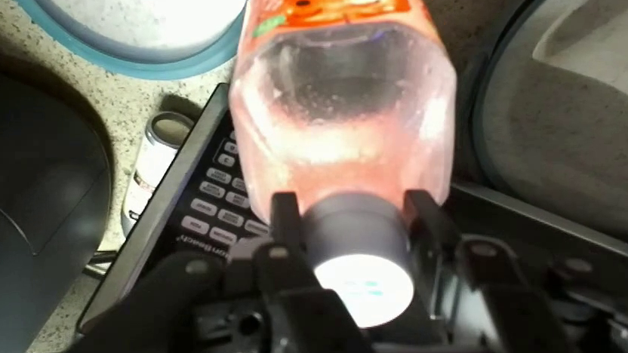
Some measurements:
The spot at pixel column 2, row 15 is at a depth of 48.6 centimeters.
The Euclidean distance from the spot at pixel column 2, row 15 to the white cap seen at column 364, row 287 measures 48.5 centimeters.
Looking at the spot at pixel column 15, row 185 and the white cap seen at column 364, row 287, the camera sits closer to the white cap seen at column 364, row 287.
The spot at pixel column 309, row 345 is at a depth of 8.9 centimeters.
